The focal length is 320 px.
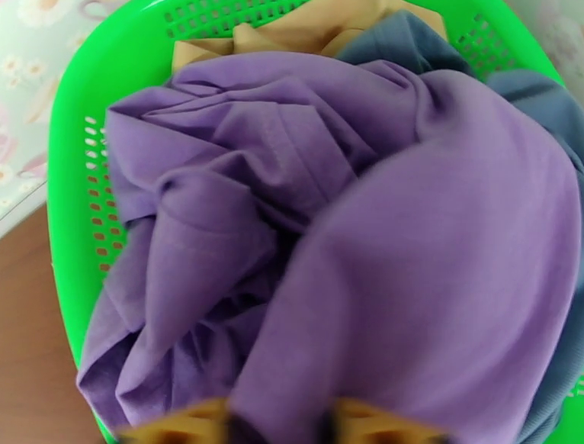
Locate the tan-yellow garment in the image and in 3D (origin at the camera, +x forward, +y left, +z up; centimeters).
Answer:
(335, 21), at (16.0, -2.5, 11.9)

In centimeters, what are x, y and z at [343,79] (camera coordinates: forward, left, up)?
(11.6, -2.0, 5.6)

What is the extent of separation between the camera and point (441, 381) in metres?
0.083

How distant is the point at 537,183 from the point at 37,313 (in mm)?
355

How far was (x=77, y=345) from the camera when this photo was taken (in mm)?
99

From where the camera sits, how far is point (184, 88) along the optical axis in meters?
0.124

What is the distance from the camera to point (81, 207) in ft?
0.393

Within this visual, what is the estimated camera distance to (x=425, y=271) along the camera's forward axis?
0.290 ft

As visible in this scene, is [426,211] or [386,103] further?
[386,103]

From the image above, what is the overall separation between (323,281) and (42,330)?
27.4 centimetres

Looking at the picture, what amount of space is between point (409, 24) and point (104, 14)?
17.2 centimetres

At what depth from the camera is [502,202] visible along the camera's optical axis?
8.9 cm

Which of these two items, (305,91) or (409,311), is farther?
(305,91)

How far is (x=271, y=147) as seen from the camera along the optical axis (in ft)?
0.348

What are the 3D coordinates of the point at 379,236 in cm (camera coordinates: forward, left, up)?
(8.9, -2.5, -0.4)

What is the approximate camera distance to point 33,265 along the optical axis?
216 mm

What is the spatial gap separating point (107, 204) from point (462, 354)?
0.156 metres

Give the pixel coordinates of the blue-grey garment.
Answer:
(560, 141)
